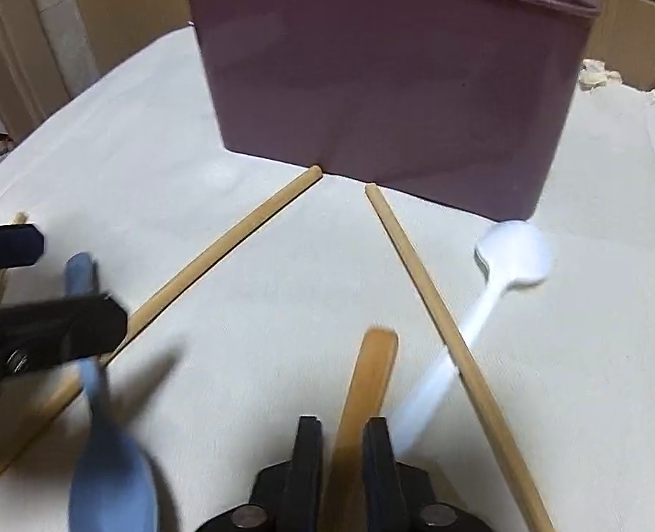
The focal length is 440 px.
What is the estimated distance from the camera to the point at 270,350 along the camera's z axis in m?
0.161

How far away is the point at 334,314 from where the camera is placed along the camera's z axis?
16.9 cm

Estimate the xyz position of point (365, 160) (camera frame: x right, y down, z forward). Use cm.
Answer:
(1.8, -5.1, 20.9)

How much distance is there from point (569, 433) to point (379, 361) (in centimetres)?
7.3

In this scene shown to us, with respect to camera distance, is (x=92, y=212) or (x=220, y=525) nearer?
(x=220, y=525)

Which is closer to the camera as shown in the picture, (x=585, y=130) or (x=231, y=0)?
(x=231, y=0)

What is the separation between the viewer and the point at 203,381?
154 mm

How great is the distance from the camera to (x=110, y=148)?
0.273m

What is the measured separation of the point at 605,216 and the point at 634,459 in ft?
0.415

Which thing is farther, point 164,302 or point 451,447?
point 164,302

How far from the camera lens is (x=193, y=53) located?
36.6 cm

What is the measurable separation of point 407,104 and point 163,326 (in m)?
0.137

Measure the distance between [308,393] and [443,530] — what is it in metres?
0.087

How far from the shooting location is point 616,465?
11.7cm

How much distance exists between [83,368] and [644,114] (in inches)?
15.05

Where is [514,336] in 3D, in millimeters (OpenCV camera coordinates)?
(71, 26, 156)

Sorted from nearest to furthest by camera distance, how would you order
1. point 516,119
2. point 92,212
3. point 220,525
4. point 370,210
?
point 220,525 → point 516,119 → point 370,210 → point 92,212

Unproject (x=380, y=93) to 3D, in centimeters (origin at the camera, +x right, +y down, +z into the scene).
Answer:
(2.2, -7.4, 17.9)

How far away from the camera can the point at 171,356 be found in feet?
0.533

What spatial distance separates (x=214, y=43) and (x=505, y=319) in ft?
0.606

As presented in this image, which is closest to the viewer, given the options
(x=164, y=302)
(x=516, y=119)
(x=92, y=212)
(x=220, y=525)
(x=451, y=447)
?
(x=220, y=525)

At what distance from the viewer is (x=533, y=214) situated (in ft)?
0.649

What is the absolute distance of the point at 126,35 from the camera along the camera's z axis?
1.619 feet
